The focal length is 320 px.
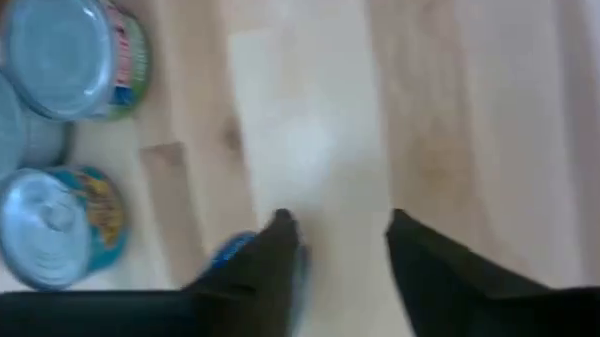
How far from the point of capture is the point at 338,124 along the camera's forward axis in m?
0.186

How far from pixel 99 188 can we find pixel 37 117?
0.063 meters

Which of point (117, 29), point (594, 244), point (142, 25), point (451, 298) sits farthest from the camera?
point (142, 25)

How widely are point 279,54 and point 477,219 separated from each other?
0.145 meters

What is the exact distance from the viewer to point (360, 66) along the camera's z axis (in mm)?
179

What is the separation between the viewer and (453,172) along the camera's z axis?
0.170 meters

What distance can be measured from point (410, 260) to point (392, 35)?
135mm

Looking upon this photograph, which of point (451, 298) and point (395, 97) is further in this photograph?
point (395, 97)

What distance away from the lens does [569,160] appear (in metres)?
0.154

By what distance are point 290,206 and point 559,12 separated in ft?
0.559

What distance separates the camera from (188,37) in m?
0.208

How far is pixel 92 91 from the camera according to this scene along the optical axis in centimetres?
19.5

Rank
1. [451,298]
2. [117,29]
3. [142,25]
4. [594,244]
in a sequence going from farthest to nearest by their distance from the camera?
[142,25] > [117,29] > [594,244] > [451,298]

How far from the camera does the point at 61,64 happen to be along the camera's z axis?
0.200 m

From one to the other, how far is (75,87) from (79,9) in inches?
1.76

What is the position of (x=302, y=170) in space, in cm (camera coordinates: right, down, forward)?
(0.2, 0.1, 19.5)

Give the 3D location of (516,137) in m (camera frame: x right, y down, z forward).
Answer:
(0.111, -0.016, 0.160)

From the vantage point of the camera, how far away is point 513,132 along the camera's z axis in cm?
16.1

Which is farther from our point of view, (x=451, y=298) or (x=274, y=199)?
(x=274, y=199)

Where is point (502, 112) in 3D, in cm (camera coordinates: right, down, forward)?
(10.4, -2.9, 16.1)

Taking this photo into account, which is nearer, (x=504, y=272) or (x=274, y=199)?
(x=504, y=272)

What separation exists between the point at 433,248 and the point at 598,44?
15.3 cm

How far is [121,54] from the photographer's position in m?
0.196
